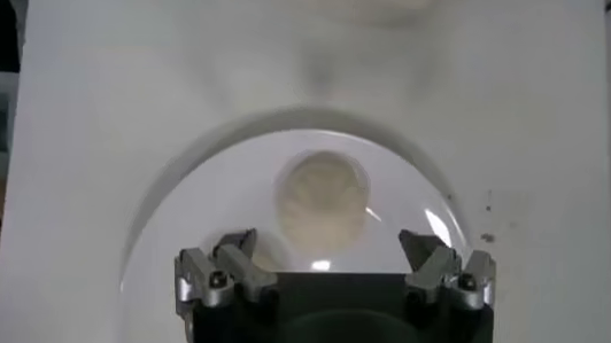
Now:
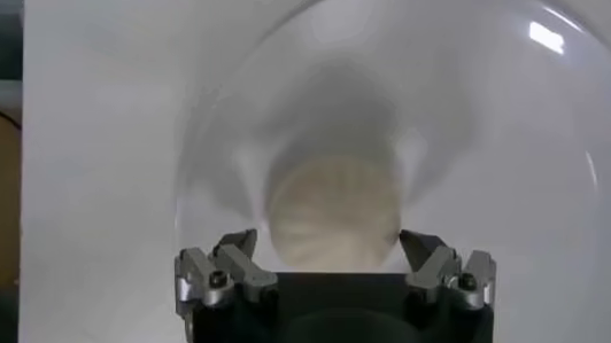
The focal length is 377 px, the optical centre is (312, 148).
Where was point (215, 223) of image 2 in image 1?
[147, 303]
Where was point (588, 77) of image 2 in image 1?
[416, 194]
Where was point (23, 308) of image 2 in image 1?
out of view
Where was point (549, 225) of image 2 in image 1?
hidden
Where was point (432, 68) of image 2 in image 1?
[310, 187]
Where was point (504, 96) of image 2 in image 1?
[362, 206]
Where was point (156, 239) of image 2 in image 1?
[102, 316]
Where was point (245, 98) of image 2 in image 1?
[173, 212]
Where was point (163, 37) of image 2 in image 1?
[117, 163]
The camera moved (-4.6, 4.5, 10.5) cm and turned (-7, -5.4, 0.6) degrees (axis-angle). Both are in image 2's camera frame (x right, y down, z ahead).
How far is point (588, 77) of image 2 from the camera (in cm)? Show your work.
Same point in image 1: (416, 194)
Lens distortion: small
Corrected for the turn = (416, 194) rotated by (7, 5.4, -0.6) degrees = (455, 147)
Parallax in x = 455 - 588 = -133 px
Pixels from centre = 455 - 312 = 143 px
Depth = (focal length * move right - pixels from centre * move ahead) / parallax = (377 * (-4.6) - 143 * 10.5) / (-133) = (-1734.2 - 1501.5) / (-133) = -3235.7 / (-133) = 24.3 cm
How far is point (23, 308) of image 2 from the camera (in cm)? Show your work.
Same point in image 1: out of view, so can't triangulate
Depth ≈ 23.7 cm
